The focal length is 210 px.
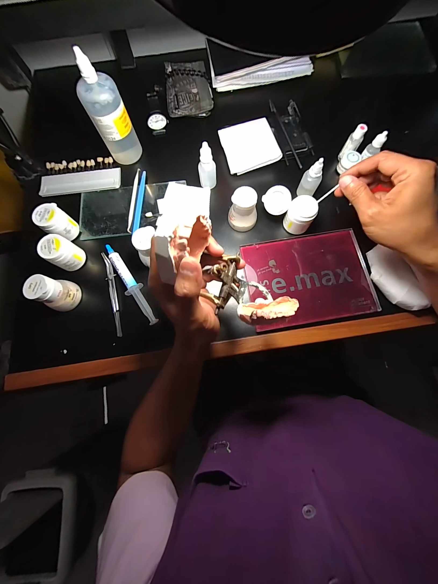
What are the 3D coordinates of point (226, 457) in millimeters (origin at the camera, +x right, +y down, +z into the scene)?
(10, 220, 284)

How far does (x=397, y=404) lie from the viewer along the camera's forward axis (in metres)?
1.11

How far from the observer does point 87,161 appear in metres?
0.42

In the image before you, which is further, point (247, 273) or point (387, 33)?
point (387, 33)

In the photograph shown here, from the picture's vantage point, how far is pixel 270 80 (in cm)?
46.4

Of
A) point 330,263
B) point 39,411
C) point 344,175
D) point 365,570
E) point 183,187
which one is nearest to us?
point 365,570

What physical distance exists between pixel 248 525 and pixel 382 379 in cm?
130.7

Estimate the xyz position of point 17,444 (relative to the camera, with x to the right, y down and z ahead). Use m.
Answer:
(-1.177, 0.890, 1.252)

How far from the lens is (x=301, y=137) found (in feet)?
1.35

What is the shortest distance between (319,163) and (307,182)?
35mm

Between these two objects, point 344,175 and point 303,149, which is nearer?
point 344,175

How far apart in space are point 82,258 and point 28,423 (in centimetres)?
157.9

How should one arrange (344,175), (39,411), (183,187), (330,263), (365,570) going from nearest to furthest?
(365,570) → (344,175) → (330,263) → (183,187) → (39,411)

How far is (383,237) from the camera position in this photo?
25.3 cm

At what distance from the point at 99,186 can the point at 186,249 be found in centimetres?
35.2

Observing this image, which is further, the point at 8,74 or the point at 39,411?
the point at 39,411

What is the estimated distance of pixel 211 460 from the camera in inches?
11.03

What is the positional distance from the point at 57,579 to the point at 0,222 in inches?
38.54

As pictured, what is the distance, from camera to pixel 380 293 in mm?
341

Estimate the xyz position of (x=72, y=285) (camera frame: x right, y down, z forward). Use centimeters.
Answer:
(-23.8, -1.1, 34.8)

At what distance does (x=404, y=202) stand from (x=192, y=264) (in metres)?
0.24

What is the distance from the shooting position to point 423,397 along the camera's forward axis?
103.0 cm

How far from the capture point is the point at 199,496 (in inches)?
9.55
